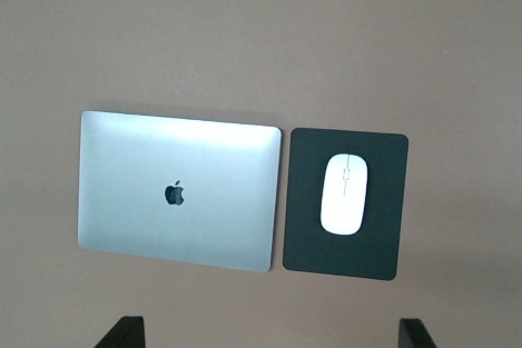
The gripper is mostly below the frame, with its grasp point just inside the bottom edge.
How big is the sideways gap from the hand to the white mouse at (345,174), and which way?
7.5 centimeters to the right to line up with the white mouse at (345,174).
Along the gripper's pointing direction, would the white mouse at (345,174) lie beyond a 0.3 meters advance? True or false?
true
